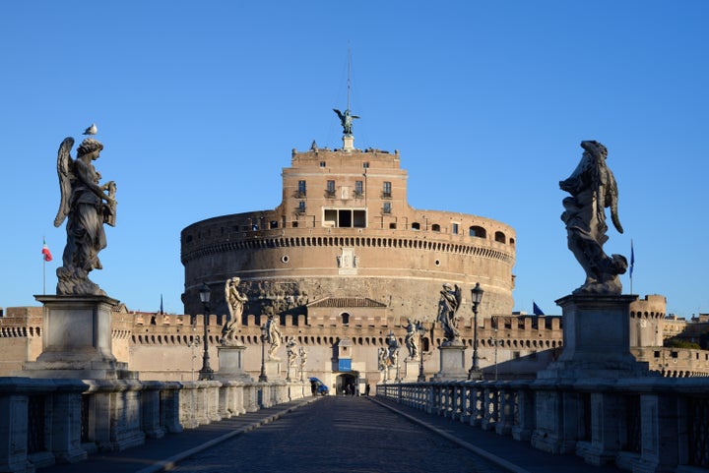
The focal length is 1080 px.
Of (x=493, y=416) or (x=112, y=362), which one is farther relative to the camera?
(x=493, y=416)

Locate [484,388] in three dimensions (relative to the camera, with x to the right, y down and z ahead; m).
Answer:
(2.16, 2.53, 17.95)

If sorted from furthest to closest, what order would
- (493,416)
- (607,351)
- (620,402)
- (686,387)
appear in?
(493,416), (607,351), (620,402), (686,387)

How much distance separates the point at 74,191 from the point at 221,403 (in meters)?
9.66

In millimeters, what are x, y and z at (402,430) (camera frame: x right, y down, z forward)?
(828, 3364, 18781)

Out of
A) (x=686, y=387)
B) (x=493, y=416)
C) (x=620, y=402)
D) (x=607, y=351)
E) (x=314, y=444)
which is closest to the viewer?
(x=686, y=387)

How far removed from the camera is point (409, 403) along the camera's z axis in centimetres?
3688

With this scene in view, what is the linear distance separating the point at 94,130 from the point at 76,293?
2.11 meters

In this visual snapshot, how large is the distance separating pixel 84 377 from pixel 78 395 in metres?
1.12

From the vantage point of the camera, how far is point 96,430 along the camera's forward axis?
12.0 meters

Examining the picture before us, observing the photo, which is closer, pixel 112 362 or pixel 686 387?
pixel 686 387

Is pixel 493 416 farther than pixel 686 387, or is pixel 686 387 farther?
pixel 493 416

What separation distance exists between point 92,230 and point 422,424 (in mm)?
9027

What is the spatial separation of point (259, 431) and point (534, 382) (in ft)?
21.2

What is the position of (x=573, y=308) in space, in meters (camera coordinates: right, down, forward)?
(2.49, 0.82, 12.32)

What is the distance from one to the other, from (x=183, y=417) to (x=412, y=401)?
62.2ft

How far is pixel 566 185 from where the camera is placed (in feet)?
42.9

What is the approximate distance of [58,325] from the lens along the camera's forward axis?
1233 centimetres

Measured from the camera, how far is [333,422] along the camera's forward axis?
71.6 feet

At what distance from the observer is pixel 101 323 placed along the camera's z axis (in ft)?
41.2

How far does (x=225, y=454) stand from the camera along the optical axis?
12.9 m

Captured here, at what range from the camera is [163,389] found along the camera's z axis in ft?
50.3

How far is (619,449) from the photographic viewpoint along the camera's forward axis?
404 inches
